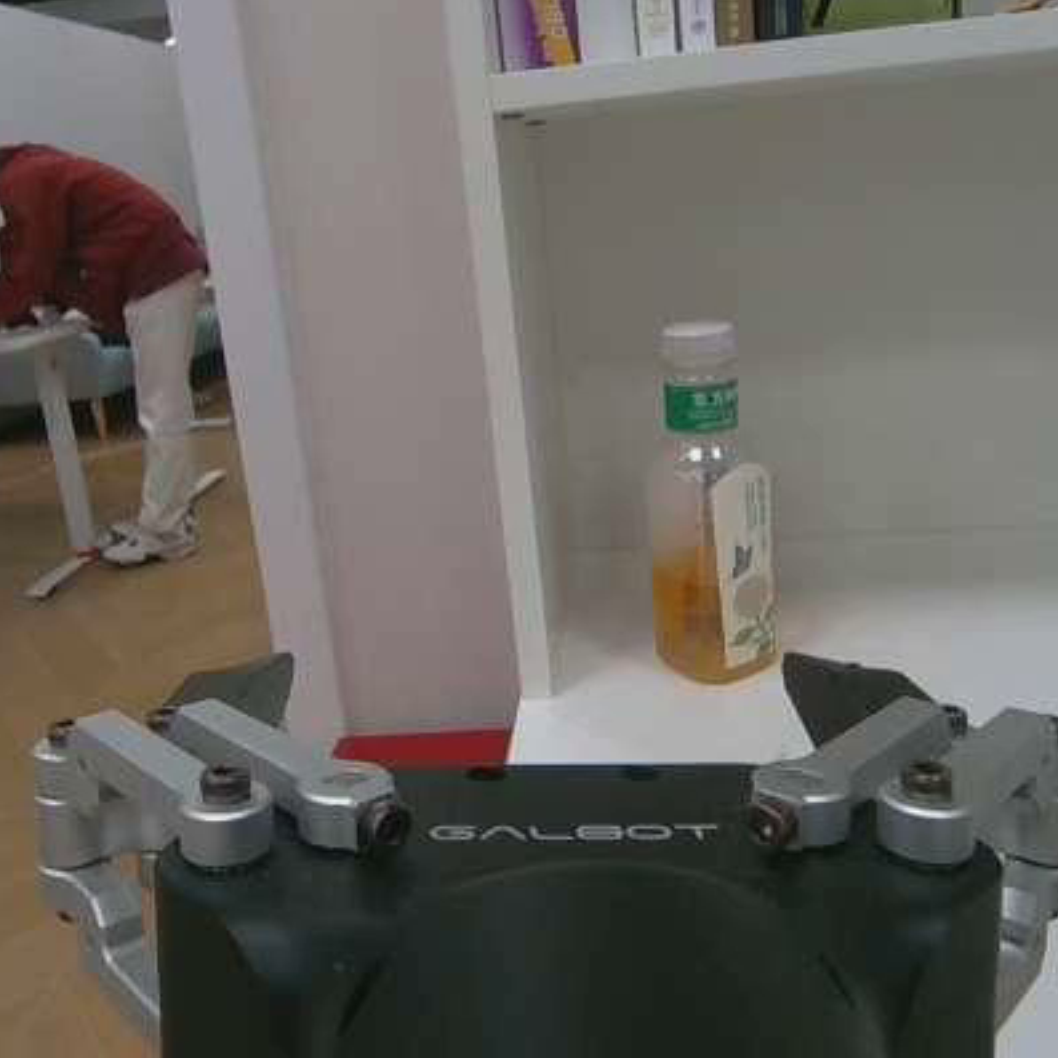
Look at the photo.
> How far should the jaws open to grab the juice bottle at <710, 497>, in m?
My estimate is 0.066 meters.
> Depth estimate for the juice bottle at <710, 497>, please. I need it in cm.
That's 57.1 centimeters.
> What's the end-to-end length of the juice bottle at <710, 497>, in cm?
It measures roughly 20.3 centimeters.
